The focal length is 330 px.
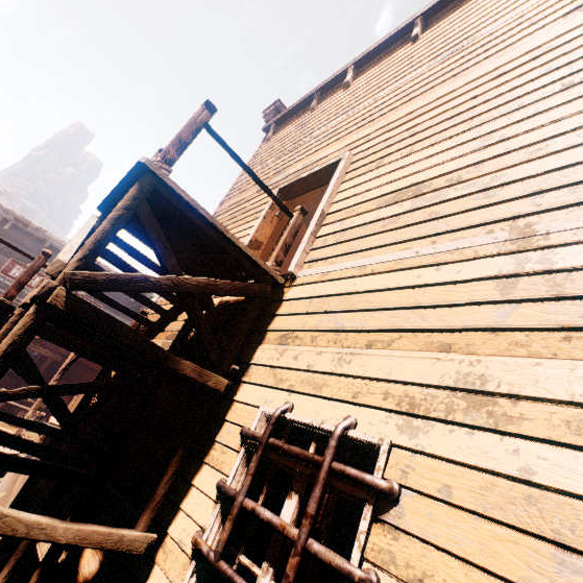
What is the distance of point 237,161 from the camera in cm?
402

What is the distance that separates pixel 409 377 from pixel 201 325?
6.88 ft

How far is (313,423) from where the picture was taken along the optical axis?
103 inches

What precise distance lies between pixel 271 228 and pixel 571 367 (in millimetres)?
5015

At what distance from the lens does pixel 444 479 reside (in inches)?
71.0

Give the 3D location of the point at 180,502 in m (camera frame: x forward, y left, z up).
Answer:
(3.16, 1.05, -2.01)

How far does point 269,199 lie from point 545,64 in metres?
4.48

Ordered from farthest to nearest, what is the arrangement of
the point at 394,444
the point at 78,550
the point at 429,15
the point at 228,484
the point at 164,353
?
the point at 429,15 > the point at 78,550 > the point at 164,353 > the point at 228,484 > the point at 394,444

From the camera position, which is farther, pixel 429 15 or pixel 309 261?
pixel 429 15

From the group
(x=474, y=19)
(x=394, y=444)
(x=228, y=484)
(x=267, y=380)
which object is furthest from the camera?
(x=474, y=19)

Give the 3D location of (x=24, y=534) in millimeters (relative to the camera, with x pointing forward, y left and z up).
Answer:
(2354, 1861, -1700)

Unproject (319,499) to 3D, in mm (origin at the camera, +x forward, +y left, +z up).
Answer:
(2097, -184, -1336)

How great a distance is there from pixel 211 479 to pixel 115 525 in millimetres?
1569

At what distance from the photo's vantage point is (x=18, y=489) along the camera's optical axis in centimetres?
648

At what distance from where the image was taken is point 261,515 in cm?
233

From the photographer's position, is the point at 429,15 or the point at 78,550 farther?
the point at 429,15

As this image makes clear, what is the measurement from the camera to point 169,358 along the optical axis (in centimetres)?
314

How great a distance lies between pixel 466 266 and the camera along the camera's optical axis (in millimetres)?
2562

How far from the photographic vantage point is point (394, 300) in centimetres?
285

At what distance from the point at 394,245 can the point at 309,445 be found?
11.4 feet

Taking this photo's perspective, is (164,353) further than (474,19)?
No

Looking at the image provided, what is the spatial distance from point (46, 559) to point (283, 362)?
3.36 m

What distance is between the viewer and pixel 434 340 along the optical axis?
7.79 ft
